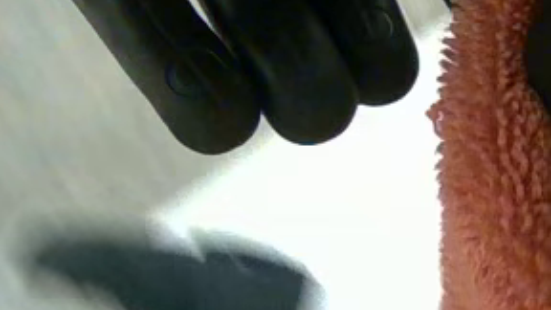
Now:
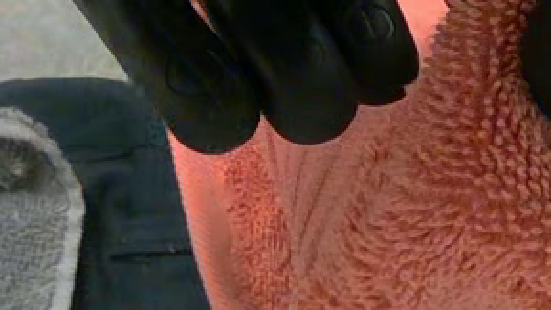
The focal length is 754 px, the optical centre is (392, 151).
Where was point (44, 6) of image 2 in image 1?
[112, 109]
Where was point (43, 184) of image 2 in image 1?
out of view
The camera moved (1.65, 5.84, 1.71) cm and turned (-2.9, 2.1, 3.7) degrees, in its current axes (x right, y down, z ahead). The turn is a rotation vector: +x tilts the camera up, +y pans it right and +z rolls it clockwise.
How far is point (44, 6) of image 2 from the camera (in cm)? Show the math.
Match in image 1: (112, 109)
Lens distortion: small
With the camera's turn undone = (112, 109) rotated by (2.9, -2.1, -3.7) degrees = (76, 89)
Parallax in y = 89 - 6 = 83 px
Pixels from centre = 89 - 151 = -62 px
Depth = (focal length * move down - pixels from centre * move ahead) / parallax = (754 * 5.84 - (-62) * 1.71) / 83 = (4403.36 - (-106.02)) / 83 = 4509.38 / 83 = 54.3 cm
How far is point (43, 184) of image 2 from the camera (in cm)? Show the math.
Match in image 1: out of view, so can't triangulate
Depth by eye: about 24.3 cm
